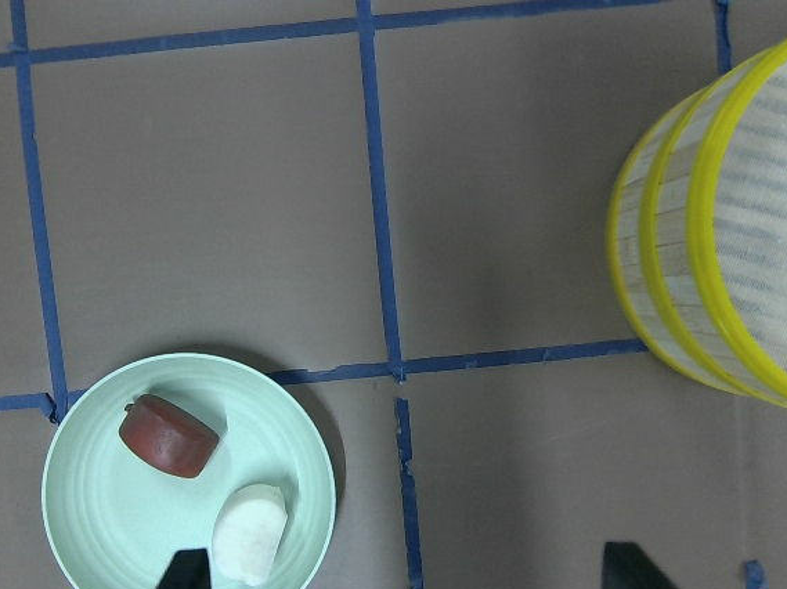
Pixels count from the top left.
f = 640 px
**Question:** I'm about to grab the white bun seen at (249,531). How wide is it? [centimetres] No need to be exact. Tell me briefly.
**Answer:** Close to 4 cm.

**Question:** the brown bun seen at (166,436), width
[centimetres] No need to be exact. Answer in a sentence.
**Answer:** It's about 4 cm across.

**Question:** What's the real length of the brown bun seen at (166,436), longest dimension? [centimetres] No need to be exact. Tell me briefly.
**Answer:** Roughly 6 cm at its longest.

